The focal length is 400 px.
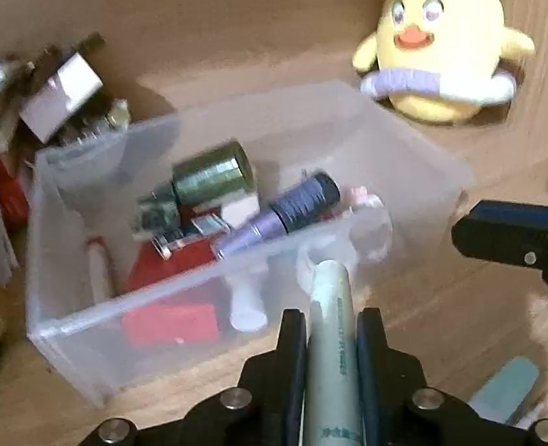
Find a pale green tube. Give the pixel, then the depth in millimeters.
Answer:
(332, 387), 92 millimeters

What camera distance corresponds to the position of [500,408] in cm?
17.0

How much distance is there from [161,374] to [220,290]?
75 mm

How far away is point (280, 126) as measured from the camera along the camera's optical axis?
0.333 metres

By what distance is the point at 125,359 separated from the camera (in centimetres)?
18.7

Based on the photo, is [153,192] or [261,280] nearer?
[261,280]

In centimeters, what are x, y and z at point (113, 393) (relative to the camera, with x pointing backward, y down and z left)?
(-20.5, 9.7, 9.6)

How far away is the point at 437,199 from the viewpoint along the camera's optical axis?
224 mm

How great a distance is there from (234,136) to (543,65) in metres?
0.343

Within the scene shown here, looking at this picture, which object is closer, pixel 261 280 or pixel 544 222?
pixel 544 222

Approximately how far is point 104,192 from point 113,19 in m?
0.174

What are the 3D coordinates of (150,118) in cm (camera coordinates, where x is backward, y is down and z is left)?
(-41.0, -11.1, 13.6)

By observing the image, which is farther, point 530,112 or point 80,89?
point 530,112

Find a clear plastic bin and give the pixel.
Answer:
(72, 321)

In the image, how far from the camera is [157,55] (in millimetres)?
372

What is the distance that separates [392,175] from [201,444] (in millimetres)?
266

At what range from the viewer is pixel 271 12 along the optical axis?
1.290 feet

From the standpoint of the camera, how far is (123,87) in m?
0.376

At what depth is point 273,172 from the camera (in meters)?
0.356
